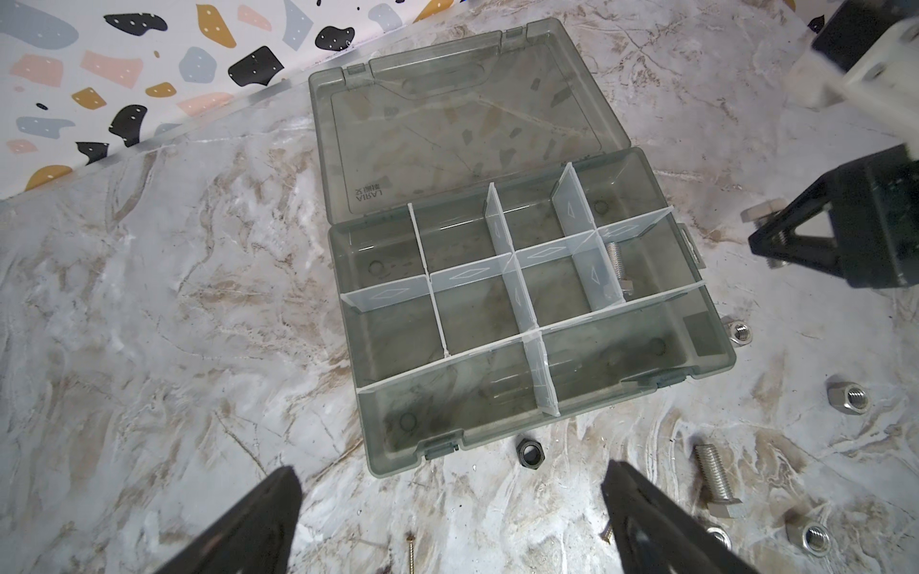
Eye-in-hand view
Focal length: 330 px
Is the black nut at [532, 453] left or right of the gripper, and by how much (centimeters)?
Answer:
right: 7.1 centimeters
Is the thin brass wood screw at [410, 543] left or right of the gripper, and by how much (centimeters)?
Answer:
left: 3.4 centimeters
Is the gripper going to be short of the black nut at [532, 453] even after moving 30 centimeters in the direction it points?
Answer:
no
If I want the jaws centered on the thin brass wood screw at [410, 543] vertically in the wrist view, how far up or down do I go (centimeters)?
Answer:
down: 20.0 centimeters
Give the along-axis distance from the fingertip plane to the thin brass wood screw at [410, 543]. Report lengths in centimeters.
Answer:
roughly 9.6 centimeters
